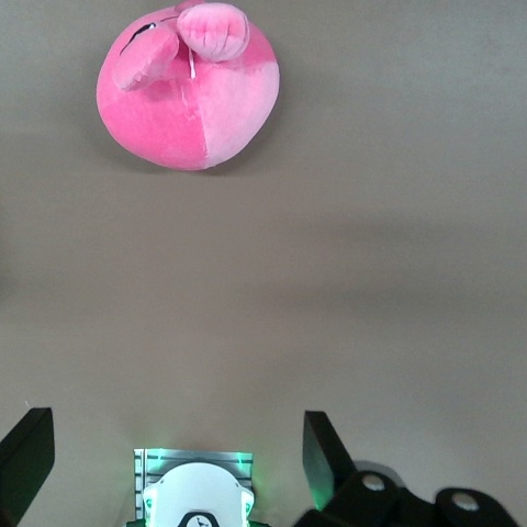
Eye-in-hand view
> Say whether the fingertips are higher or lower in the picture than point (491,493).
In the picture, the fingertips appear higher than point (491,493).
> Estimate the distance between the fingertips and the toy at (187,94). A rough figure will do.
The fingertips are 12 inches from the toy at (187,94).
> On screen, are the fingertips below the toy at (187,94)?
Yes.
